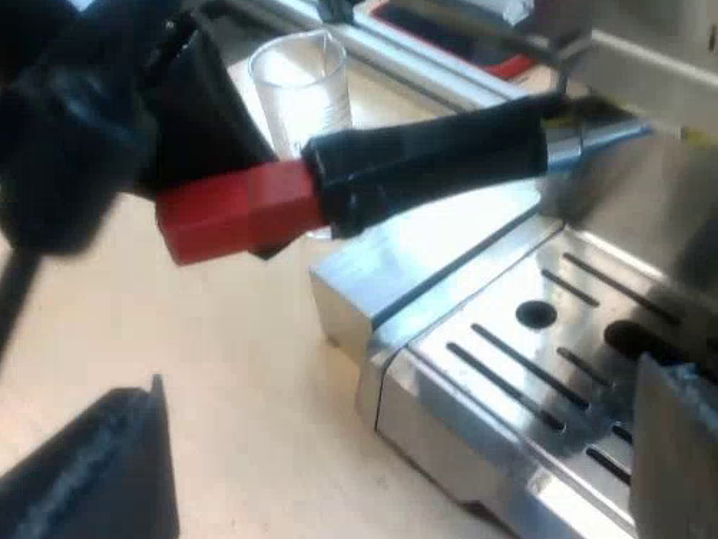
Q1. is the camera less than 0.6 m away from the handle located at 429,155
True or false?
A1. True

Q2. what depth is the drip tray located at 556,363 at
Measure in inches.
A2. 14.6 in or so.

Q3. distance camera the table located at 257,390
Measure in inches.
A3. 18.0 in from the camera.

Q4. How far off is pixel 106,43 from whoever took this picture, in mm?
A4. Roughly 223 mm.

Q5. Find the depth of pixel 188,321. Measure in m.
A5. Estimated at 0.500 m.

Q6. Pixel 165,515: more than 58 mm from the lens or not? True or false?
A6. True

